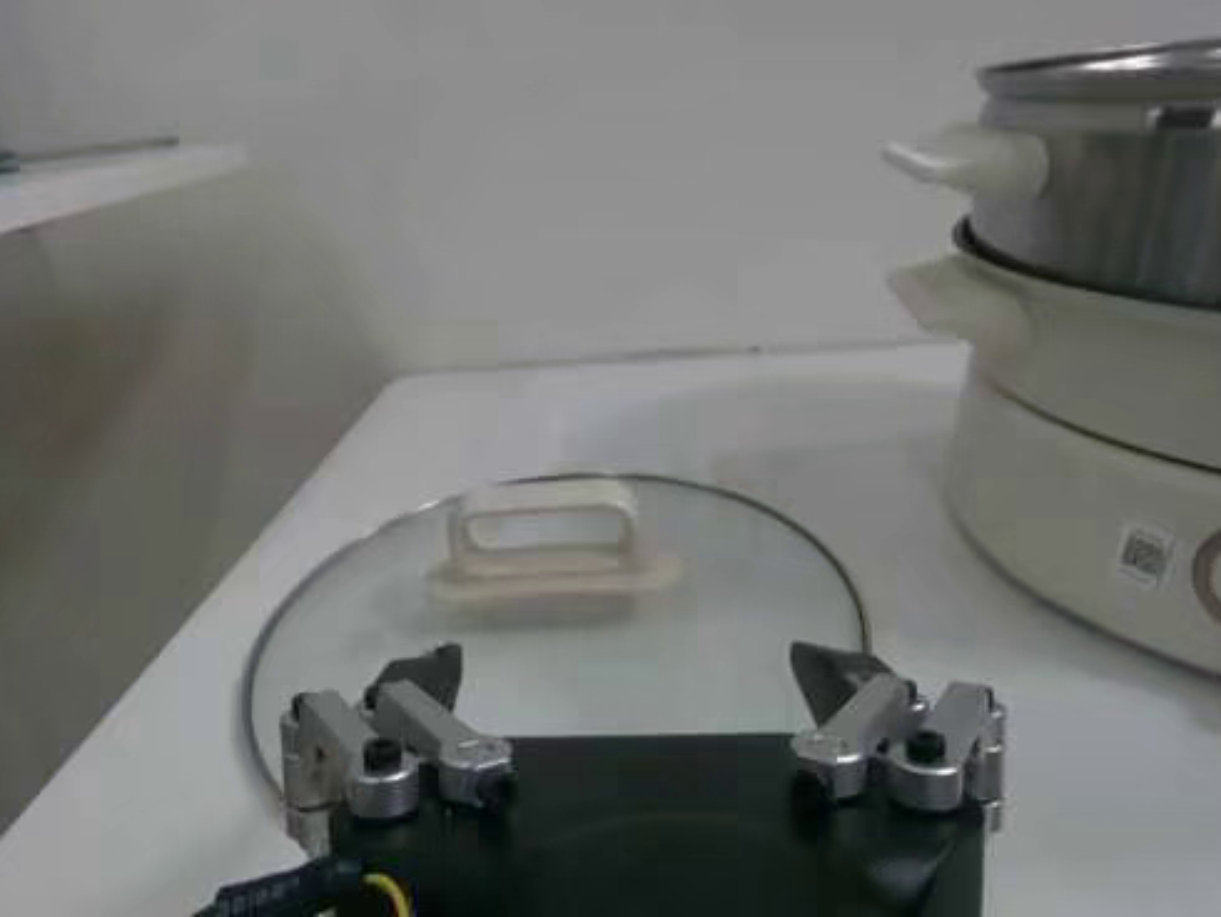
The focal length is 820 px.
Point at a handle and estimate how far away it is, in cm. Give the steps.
Location: (958, 300)
Edges: (940, 333), (983, 272)
Size in pixels = sqrt((983 - 940)^2 + (333 - 272)^2) = 75 px
Actual size ≈ 3.0 cm
Depth = focal length * actual size / size in pixels = 820 * 3.0 / 75 = 32.8 cm
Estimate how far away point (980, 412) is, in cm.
38.2
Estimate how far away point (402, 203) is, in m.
0.677
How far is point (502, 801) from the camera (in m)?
0.149
